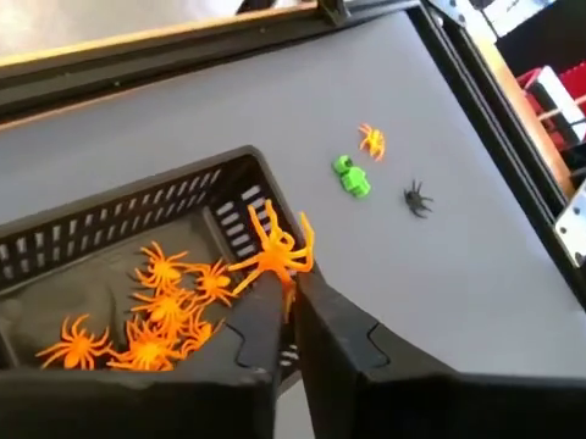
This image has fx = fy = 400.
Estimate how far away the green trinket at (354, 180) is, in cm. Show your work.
True size: about 3.7 cm
Opposite edges: (335, 161), (368, 194)
Apparent size = sqrt((368 - 335)^2 + (194 - 161)^2) = 47 px
Distance = focal length * true size / apparent size = 400 * 3.7 / 47 = 31.5 cm
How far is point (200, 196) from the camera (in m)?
0.227
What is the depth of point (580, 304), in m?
0.431
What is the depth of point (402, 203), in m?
0.338
